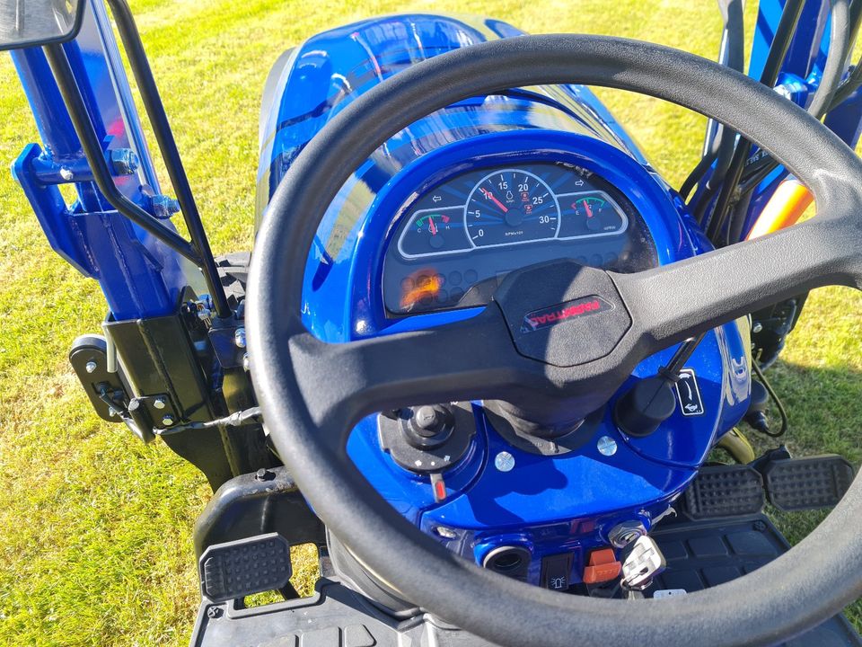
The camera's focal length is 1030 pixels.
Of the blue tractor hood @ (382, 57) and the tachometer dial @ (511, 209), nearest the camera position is the tachometer dial.
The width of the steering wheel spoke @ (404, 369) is 2 inches.
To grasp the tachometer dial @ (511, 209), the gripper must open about 4 inches.
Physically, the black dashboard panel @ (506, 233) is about 10 inches in length.
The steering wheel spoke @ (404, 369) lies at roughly 27 inches from the camera.
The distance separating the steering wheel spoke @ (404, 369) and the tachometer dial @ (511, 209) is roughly 13 inches.
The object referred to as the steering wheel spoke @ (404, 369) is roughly 6 inches long.
